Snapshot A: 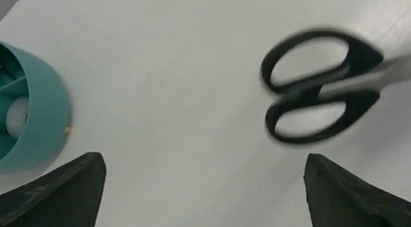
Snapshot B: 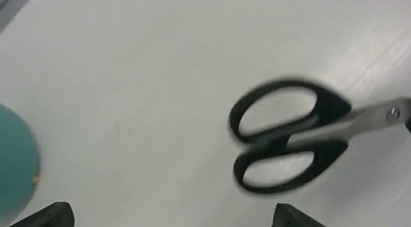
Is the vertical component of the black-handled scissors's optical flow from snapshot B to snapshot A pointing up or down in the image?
Up.
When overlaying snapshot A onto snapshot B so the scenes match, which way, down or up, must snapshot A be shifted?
Down.
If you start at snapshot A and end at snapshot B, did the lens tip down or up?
Up.
